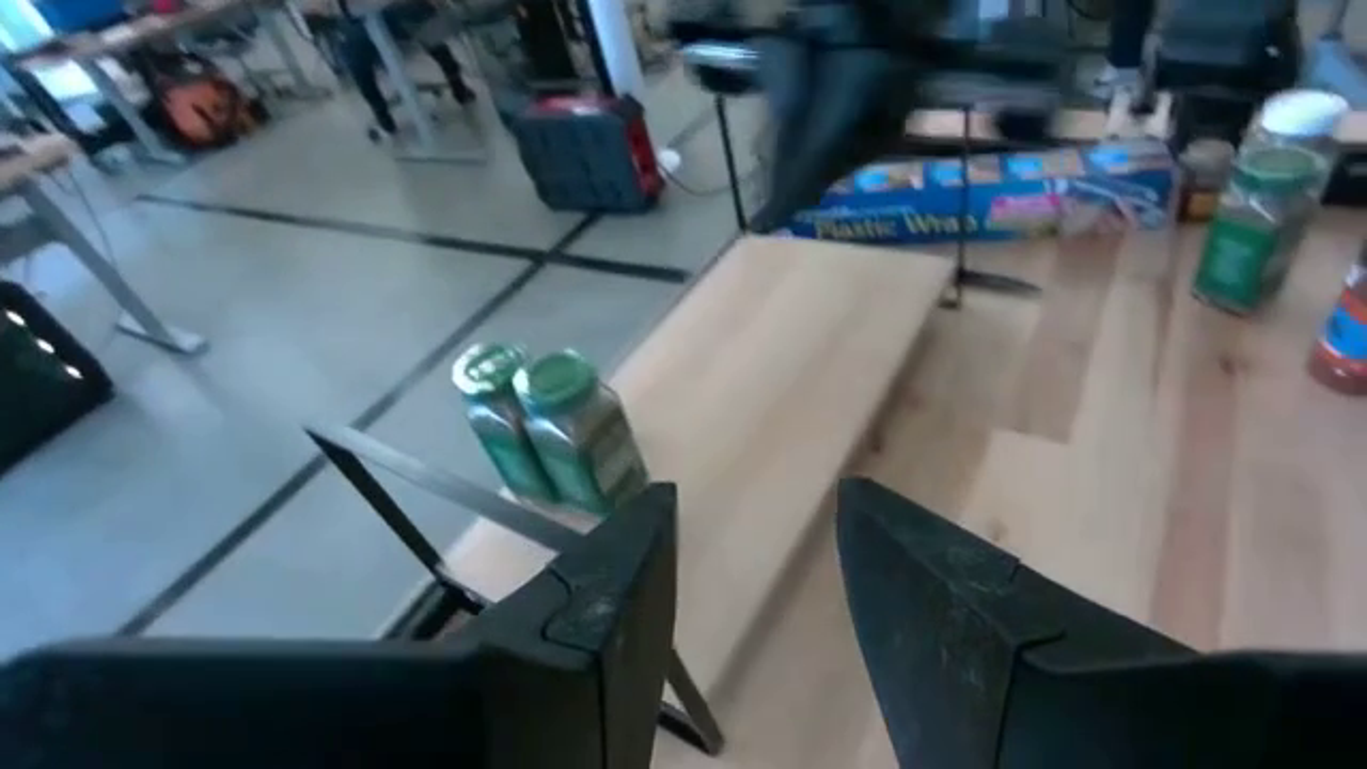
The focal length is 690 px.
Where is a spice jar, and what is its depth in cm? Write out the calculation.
Location: (1284, 163)
Endpoints: (1225, 307), (1314, 92)
Apparent size = sqrt((1314 - 1225)**2 + (307 - 92)**2) = 233 px
Real size ~ 15.9 cm
Distance from the camera = focal length * real size / apparent size = 690 * 15.9 / 233 = 47.1 cm
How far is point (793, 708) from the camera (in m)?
0.37
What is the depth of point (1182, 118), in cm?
58.5
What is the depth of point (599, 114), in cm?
242.4
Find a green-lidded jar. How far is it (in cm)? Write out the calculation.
Location: (577, 417)
Endpoints: (539, 452), (624, 412)
Apparent size = sqrt((624 - 539)**2 + (452 - 412)**2) = 94 px
Real size ~ 5.1 cm
Distance from the camera = focal length * real size / apparent size = 690 * 5.1 / 94 = 37.4 cm
